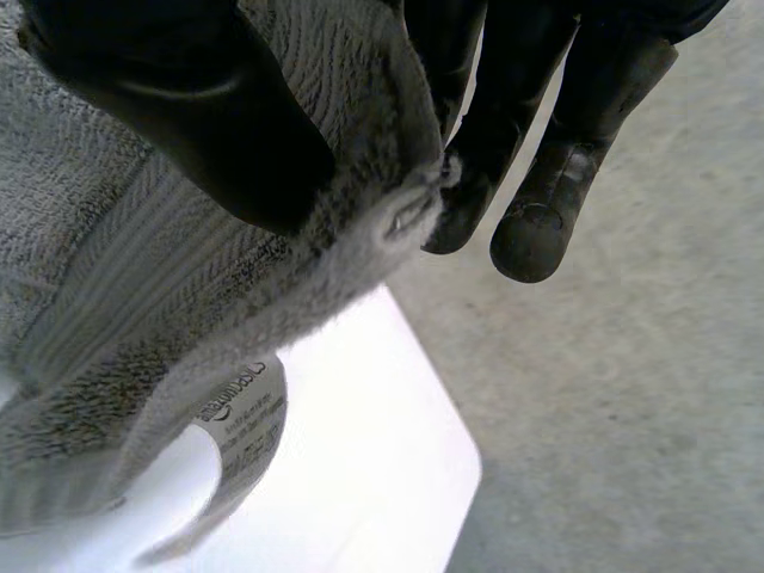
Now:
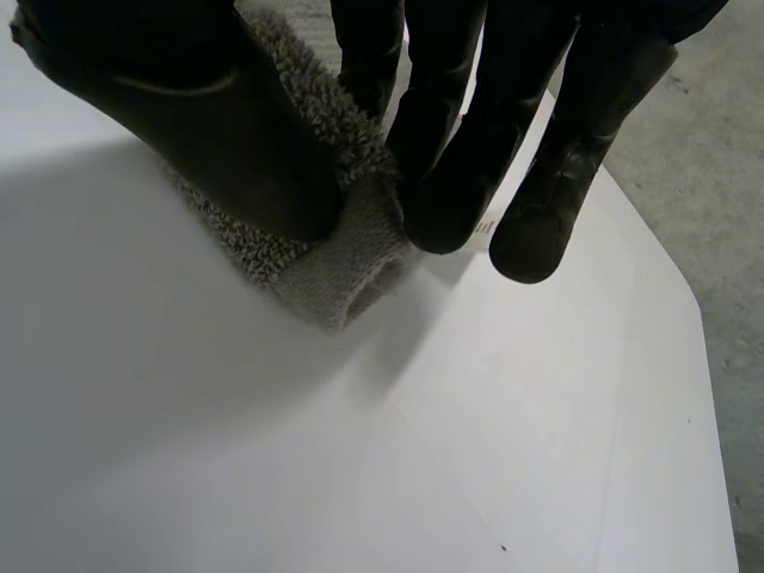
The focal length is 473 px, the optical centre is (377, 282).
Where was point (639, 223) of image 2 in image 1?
[441, 405]
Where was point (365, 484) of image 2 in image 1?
out of view
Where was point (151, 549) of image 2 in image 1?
out of view
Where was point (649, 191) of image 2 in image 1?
[455, 379]
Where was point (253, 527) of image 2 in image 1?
out of view
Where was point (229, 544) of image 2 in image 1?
out of view
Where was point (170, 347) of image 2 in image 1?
out of view
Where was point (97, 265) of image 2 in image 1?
out of view
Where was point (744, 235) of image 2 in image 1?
[515, 424]
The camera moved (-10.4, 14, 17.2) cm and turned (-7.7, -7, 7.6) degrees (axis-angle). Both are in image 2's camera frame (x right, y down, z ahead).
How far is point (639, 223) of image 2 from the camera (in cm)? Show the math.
Same point in image 1: (441, 405)
Lens distortion: small
With the camera's turn undone = (441, 405) rotated by (7.7, 7, -7.6) degrees = (510, 328)
Parallax in x = 510 - 639 = -129 px
Pixels from centre = 510 - 377 = 133 px
Depth = (focal length × move right - pixels from centre × move ahead) / parallax = (473 × (-10.4) - 133 × 17.2) / (-129) = (-4919.2 - 2287.6) / (-129) = -7206.8 / (-129) = 55.9 cm
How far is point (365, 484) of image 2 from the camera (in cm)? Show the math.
Same point in image 1: out of view, so can't triangulate
Estimated depth ≈ 12.6 cm
